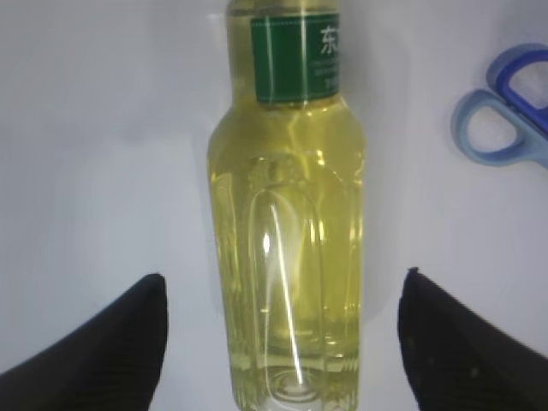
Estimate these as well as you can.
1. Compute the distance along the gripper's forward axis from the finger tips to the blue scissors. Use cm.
7.5 centimeters.
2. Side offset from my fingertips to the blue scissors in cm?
Right: 10.3 centimeters.
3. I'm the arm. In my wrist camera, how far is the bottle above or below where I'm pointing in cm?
Up: 3.3 centimeters.
